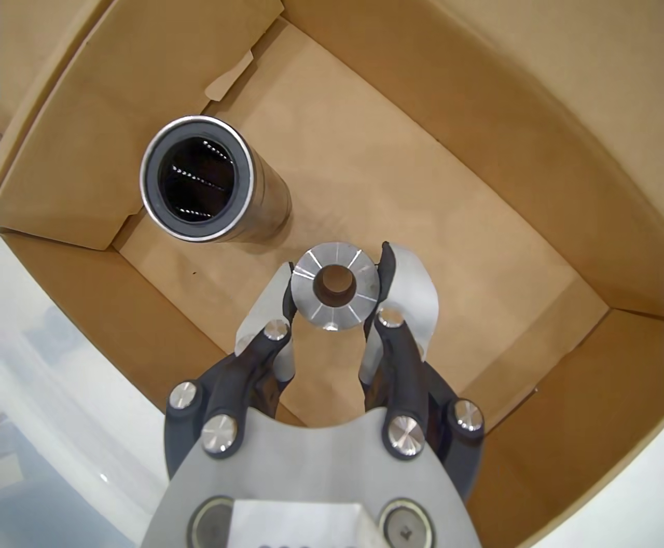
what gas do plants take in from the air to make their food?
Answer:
plants take in carbon dioxide to make their food.
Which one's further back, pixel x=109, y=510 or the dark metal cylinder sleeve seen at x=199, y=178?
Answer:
The more distant is pixel x=109, y=510.
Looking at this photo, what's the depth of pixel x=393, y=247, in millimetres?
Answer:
Maybe 110 mm.
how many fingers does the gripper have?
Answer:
two fingers
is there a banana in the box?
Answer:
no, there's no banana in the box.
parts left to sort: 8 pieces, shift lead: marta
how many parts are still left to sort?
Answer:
there are 8 pieces left to sort.
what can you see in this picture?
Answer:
there's a cardboard box, a hollow metal cylinder, a silver metal ring and a two-fingered gripper.
